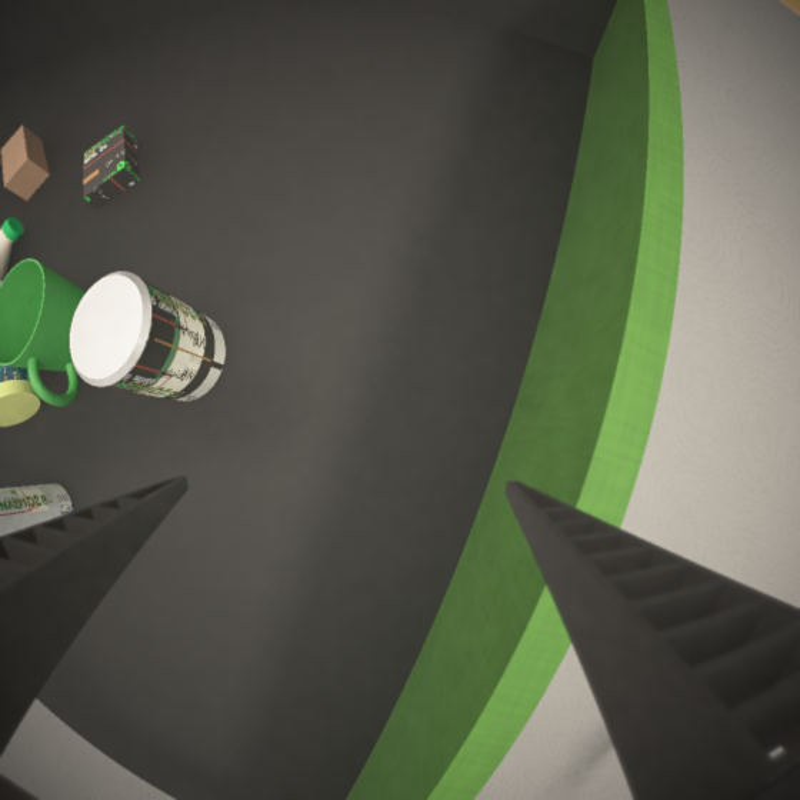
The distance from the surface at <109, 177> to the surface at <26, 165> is 7.7 inches.
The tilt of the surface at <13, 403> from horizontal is 90°.
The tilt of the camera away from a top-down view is 6°.
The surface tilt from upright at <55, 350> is 5°.
